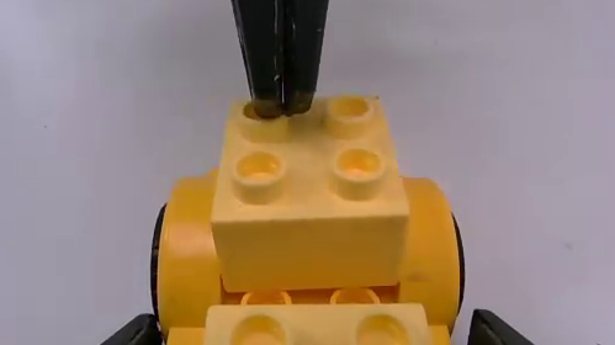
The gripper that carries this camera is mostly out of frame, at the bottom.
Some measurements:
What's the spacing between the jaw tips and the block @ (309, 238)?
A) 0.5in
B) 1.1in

B

